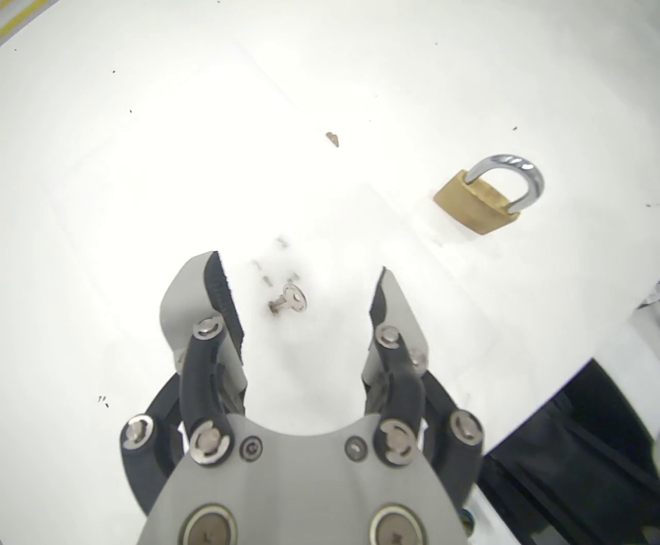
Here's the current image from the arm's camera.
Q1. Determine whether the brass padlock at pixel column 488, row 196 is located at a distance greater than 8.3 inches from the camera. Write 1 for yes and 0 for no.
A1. 0

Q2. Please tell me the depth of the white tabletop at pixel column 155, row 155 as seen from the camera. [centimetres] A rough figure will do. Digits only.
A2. 19

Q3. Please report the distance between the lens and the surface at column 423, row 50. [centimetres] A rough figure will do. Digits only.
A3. 20

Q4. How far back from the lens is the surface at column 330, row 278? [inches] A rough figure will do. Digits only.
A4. 7

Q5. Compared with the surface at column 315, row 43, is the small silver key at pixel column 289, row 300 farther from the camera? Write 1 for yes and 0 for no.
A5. 0

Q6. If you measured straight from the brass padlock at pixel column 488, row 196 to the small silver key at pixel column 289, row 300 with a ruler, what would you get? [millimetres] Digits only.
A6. 147

